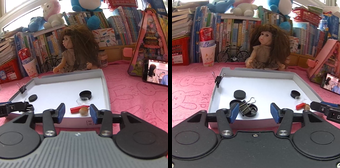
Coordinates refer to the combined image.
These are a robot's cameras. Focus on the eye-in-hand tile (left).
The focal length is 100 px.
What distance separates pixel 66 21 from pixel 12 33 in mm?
366

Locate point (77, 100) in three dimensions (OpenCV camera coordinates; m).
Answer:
(-0.017, 0.045, 0.260)

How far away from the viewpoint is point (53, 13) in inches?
18.20

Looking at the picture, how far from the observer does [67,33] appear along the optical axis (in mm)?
353

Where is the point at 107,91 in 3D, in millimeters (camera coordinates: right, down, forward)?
(55, 18, 215)

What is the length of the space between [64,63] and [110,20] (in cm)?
34.6

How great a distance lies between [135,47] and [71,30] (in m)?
0.255

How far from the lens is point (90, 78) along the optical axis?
36.3 cm

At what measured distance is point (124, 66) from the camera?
0.429m

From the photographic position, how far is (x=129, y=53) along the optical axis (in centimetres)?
33.6

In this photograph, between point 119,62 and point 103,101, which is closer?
point 103,101

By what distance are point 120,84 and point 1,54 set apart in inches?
28.48

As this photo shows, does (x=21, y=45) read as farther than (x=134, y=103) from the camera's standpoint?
Yes

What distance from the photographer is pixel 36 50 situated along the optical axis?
1.672 ft

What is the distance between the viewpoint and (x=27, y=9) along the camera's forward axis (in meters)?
0.500

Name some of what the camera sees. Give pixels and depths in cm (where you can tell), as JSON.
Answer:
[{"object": "clear lid", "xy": [82, 101]}, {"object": "doll", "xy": [75, 51], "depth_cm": 38.7}, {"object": "black cap", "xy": [85, 94], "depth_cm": 26.3}, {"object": "red tube", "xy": [76, 109], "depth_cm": 21.5}, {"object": "phone", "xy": [162, 73]}, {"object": "black disc", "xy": [33, 98], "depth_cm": 28.6}]

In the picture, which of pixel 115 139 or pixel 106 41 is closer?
pixel 115 139

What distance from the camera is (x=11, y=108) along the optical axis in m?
0.148
